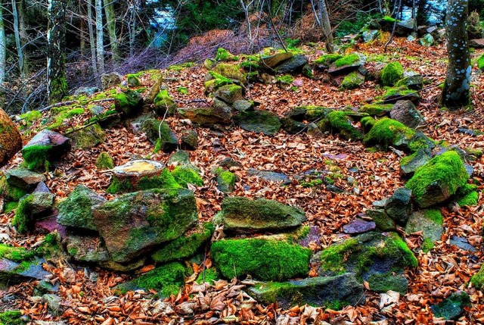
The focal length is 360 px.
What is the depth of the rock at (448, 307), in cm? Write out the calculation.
Edge pixels: (434, 316), (469, 295)
Physical span ≈ 39.0 cm
Span in pixels = √((469 − 434)² + (316 − 295)²) = 41 px
Distance from the camera = focal length × physical span ÷ span in pixels = 360 × 39.0 ÷ 41 = 342.4 cm
